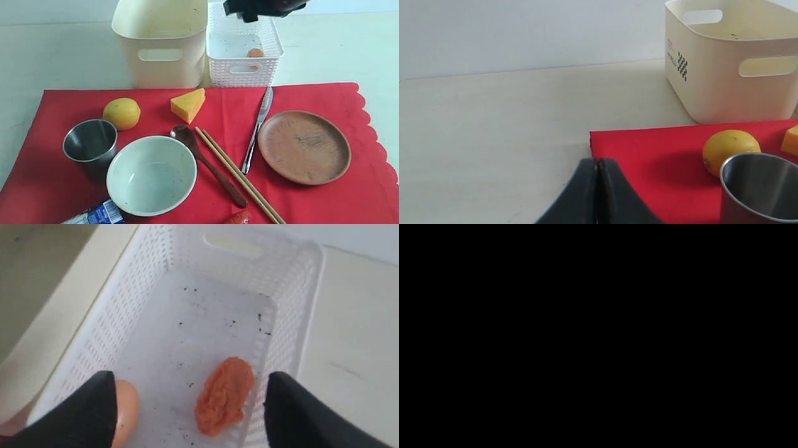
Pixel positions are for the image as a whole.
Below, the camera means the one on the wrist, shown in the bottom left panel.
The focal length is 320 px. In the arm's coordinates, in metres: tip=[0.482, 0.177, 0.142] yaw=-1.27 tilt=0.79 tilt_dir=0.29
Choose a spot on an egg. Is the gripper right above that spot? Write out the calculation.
Egg: pixel (124, 412)
Spot straight below the gripper: (184, 428)
Error right in the picture ≈ -0.044 m
Error up in the picture ≈ 0.009 m
Picture right, in the arm's axes = (cos(yaw), sin(yaw)) = (cos(-1.27), sin(-1.27)) = (0.296, -0.955)
Picture up, in the arm's axes = (-sin(yaw), cos(yaw)) = (0.955, 0.296)
Move = error right · picture right + error up · picture up = -0.044 · (0.296, -0.955) + 0.009 · (0.955, 0.296) = (-0.004, 0.045) m
New position = tip + move = (0.482, 0.177) + (-0.004, 0.045) = (0.478, 0.222) m
Length of the move = √((-0.004)² + 0.045²) = 0.045 m
Lined up (within 0.02 m)? 0.045 ≥ 0.02, so no
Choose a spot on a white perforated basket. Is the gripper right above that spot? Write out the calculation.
White perforated basket: pixel (295, 291)
Spot straight below the gripper: (184, 428)
Error right in the picture ≈ 0.095 m
Error up in the picture ≈ 0.109 m
Picture right, in the arm's axes = (cos(yaw), sin(yaw)) = (cos(-1.27), sin(-1.27)) = (0.296, -0.955)
Picture up, in the arm's axes = (-sin(yaw), cos(yaw)) = (0.955, 0.296)
Move = error right · picture right + error up · picture up = 0.095 · (0.296, -0.955) + 0.109 · (0.955, 0.296) = (0.132, -0.058) m
New position = tip + move = (0.482, 0.177) + (0.132, -0.058) = (0.614, 0.119) m
Length of the move = √(0.132² + (-0.058)²) = 0.144 m
Lined up (within 0.02 m)? 0.144 ≥ 0.02, so no
